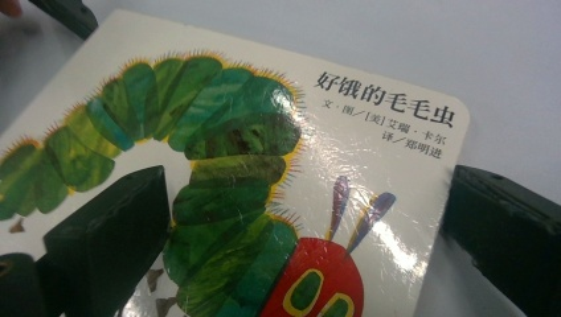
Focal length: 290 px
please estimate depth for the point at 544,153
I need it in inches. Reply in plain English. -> 3.9 inches from the camera.
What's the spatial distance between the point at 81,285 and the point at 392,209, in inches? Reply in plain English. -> I get 3.3 inches.
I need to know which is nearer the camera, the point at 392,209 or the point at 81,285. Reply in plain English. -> The point at 81,285, I think.
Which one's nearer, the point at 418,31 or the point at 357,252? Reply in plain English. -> The point at 357,252 is in front.
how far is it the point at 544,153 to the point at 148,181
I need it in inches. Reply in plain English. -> Best guess: 5.1 inches.
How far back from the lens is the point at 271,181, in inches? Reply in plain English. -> That's 4.0 inches.
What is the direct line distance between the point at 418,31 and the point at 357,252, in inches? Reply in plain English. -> approx 4.1 inches
